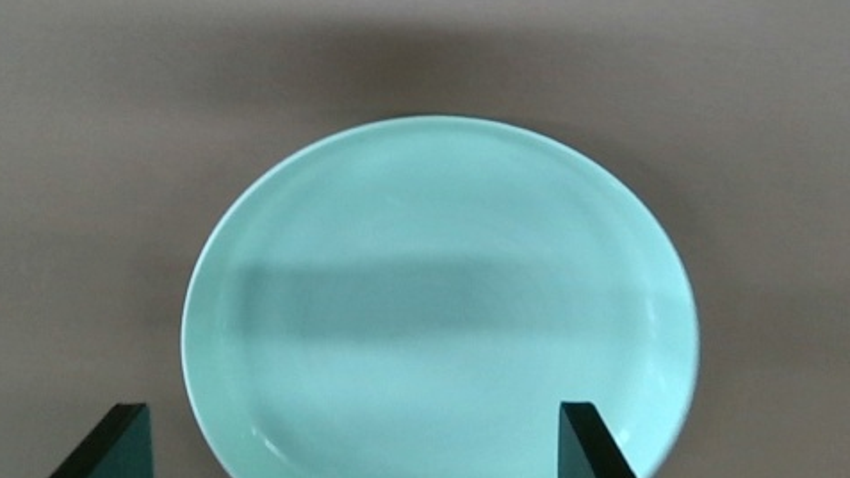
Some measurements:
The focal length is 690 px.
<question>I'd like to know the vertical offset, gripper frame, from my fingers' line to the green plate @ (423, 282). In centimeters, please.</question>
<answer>up: 0.7</answer>
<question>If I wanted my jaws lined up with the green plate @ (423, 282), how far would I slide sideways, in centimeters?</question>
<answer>right: 1.9</answer>
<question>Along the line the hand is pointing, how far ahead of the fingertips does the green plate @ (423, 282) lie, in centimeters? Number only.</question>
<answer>9.4</answer>
